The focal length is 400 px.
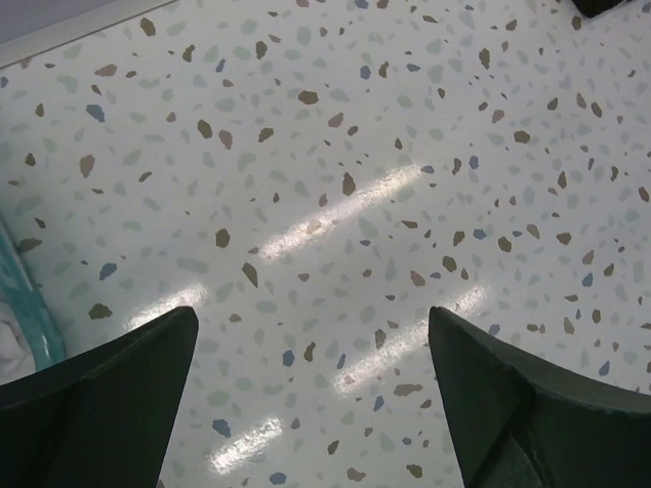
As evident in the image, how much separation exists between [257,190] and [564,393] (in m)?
0.364

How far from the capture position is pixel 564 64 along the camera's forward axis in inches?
18.92

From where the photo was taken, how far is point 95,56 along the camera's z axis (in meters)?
0.396

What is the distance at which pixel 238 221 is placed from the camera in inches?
15.78

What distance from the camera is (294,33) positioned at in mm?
430

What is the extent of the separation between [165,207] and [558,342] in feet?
1.466

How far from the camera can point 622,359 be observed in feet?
1.485

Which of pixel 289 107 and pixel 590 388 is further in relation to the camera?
pixel 289 107

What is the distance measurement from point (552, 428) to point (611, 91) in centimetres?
57.2

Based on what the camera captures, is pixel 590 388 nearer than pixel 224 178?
Yes

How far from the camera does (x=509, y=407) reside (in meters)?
0.082

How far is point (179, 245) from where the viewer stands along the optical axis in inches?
15.35

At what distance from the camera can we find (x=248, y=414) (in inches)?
15.10

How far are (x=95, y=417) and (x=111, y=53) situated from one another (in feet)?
1.380

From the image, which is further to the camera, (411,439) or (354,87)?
(354,87)

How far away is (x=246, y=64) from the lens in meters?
0.419

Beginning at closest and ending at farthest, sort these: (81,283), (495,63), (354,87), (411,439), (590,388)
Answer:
(590,388)
(81,283)
(411,439)
(354,87)
(495,63)

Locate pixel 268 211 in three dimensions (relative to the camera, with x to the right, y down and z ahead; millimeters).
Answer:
(-58, -33, 407)

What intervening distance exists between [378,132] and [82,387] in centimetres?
39.9

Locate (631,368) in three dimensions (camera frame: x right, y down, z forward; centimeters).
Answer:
(35.6, 14.5, 45.3)

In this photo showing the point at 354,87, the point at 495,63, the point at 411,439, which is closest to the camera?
the point at 411,439

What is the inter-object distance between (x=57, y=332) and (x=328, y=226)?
0.864 ft

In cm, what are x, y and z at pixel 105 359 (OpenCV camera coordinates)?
(-5.1, 2.7, 9.3)
